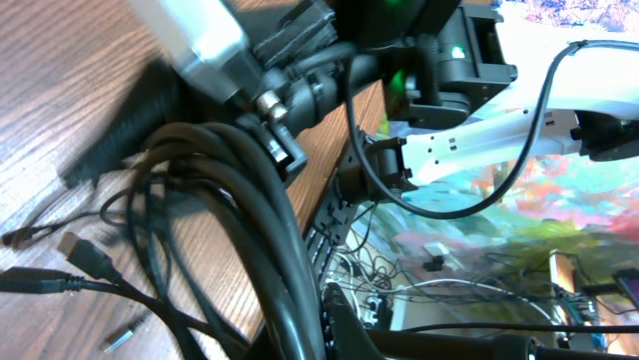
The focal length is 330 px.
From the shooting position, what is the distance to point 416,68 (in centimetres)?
20.7

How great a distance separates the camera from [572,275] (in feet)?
4.278

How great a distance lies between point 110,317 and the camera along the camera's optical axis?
1.110 feet

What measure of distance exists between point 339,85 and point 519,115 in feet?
0.900

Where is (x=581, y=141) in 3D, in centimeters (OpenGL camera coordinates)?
(28.0, 4.2, -34.5)

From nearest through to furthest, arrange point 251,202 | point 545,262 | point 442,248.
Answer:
point 251,202 < point 545,262 < point 442,248

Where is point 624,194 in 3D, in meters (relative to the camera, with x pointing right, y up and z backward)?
(0.971, -0.044, -1.027)

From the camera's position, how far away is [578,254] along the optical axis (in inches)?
49.61

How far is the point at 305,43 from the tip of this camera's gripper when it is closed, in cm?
13.3

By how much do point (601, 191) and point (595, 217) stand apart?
129 millimetres

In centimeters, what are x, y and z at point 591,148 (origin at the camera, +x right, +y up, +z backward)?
(28.8, 3.4, -34.1)

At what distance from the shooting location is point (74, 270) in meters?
0.330

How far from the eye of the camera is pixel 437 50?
20.8cm

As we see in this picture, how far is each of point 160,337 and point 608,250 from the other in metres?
1.500

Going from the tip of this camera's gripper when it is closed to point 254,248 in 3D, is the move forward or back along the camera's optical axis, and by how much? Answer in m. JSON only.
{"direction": "back", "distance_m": 0.023}

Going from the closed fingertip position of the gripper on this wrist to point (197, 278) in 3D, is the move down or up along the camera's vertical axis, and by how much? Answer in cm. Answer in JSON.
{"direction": "down", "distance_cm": 8.8}

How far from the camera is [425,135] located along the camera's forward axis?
17.03 inches

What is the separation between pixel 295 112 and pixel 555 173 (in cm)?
117.8

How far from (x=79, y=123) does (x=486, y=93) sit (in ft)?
1.366

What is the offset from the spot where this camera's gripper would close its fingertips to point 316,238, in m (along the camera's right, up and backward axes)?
(-0.007, -0.056, -0.412)

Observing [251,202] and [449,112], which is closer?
[251,202]

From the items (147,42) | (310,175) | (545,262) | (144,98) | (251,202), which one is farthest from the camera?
(545,262)

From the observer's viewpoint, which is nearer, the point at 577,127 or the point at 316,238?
the point at 577,127

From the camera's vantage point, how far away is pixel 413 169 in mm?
432

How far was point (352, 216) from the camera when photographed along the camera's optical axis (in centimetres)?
56.2

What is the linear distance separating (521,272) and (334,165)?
1.271 meters

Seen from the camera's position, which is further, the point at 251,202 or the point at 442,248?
the point at 442,248
